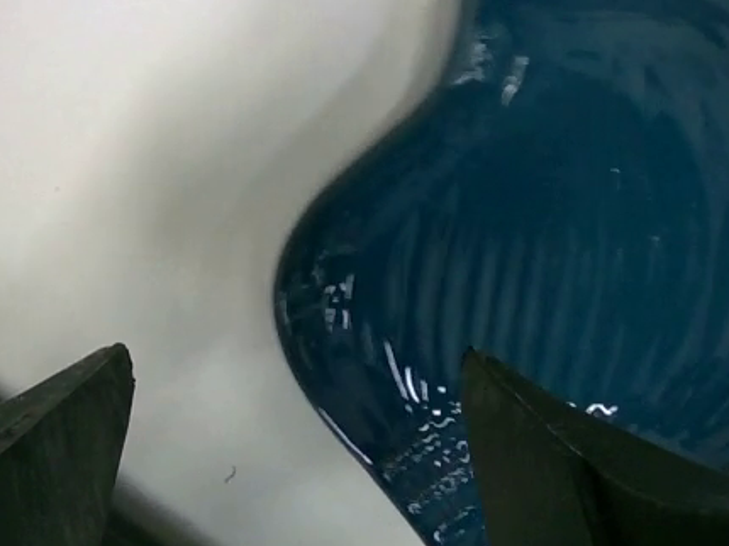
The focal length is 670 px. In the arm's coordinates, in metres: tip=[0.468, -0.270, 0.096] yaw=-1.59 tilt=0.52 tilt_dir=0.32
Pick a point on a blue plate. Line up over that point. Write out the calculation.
Blue plate: pixel (607, 199)
Where the gripper would land: (334, 279)
Gap right in the image ≈ 0.076 m
Gap up in the image ≈ 0.024 m
Image right, in the arm's axes = (cos(yaw), sin(yaw)) = (cos(-1.59), sin(-1.59)) = (-0.019, -1.000)
Image up, in the arm's axes = (-sin(yaw), cos(yaw)) = (1.000, -0.019)
Move = gap right × image right + gap up × image up = 0.076 × (-0.019, -1.000) + 0.024 × (1.000, -0.019) = (0.023, -0.076) m
Target = tip + move = (0.468, -0.270) + (0.023, -0.076) = (0.491, -0.346) m
Length of the move = √(0.023² + (-0.076)²) = 0.079 m
Lined up already (within 0.02 m)? 0.079 ≥ 0.02, so no
